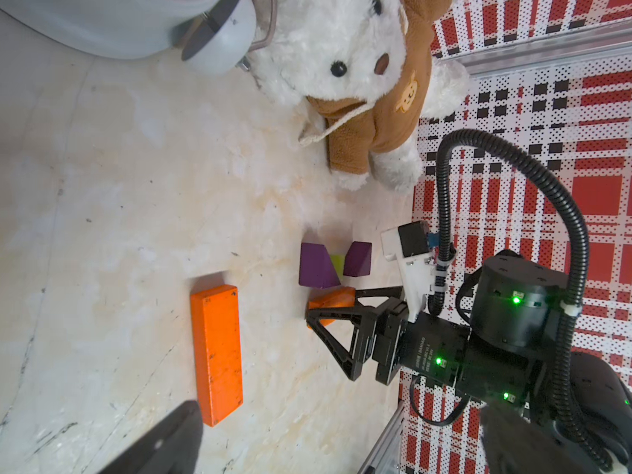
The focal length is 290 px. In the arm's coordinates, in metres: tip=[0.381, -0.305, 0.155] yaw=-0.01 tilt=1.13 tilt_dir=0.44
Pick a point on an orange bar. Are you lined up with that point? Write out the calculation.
Orange bar: pixel (215, 305)
Spot straight below the gripper: (120, 345)
Offset right in the image ≈ 0.050 m
Offset up in the image ≈ 0.012 m
Image right, in the arm's axes = (cos(yaw), sin(yaw)) = (cos(-0.01), sin(-0.01)) = (1.000, -0.010)
Image up, in the arm's axes = (-sin(yaw), cos(yaw)) = (0.010, 1.000)
Move = offset right × image right + offset up × image up = 0.050 × (1.000, -0.010) + 0.012 × (0.010, 1.000) = (0.050, 0.011) m
Goal = tip + move = (0.381, -0.305) + (0.050, 0.011) = (0.431, -0.294) m
Distance to move = √(0.050² + 0.011²) = 0.051 m
Lined up (within 0.02 m)? 0.051 ≥ 0.02, so no
